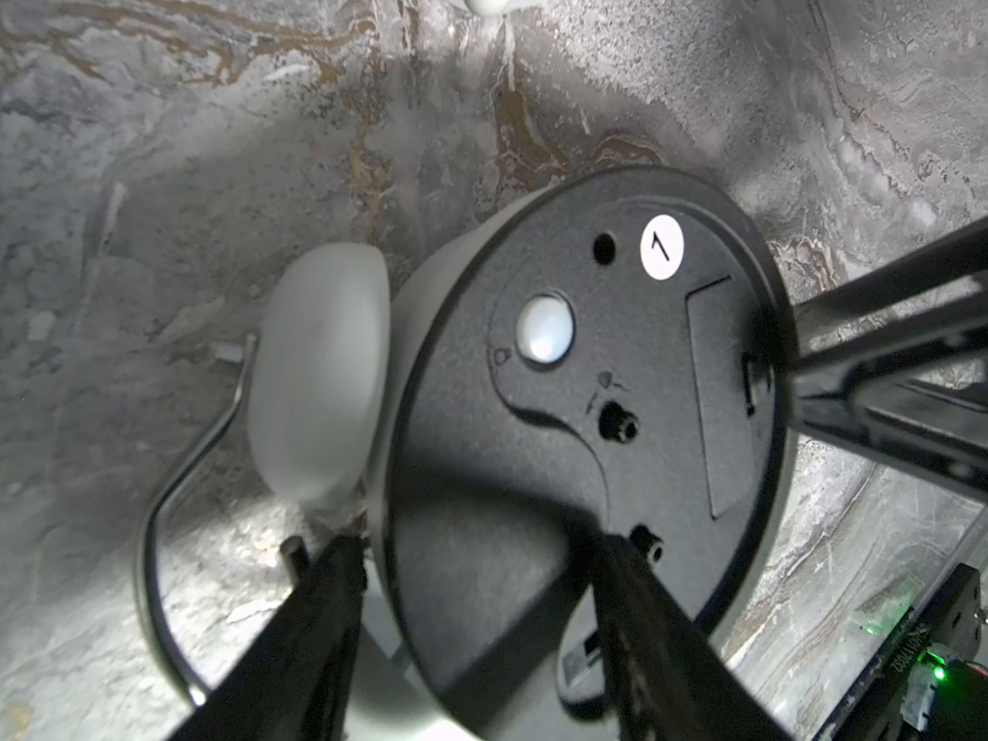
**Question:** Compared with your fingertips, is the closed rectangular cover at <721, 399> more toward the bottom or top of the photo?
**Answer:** The closed rectangular cover at <721, 399> is closer to the top edge than the fingertips.

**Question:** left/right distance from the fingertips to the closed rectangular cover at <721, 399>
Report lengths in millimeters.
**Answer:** The lateral offset of the closed rectangular cover at <721, 399> from the gripper fingertips is 59 mm to the right.

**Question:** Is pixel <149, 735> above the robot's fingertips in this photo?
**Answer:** No.

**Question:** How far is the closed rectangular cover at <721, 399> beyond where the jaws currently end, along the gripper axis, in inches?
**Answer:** Looking down the gripper's axis, the fingertips are behind the closed rectangular cover at <721, 399> by 1.2 in.

